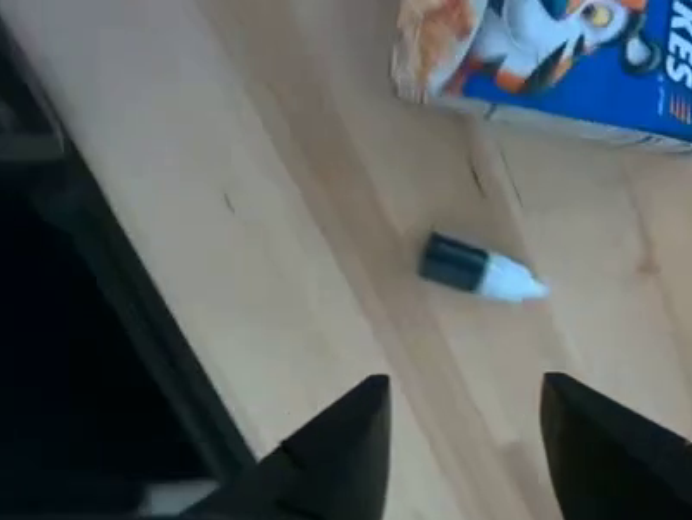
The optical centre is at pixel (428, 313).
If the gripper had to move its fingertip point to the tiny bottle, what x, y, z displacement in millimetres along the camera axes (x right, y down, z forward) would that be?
(9, -33, 98)

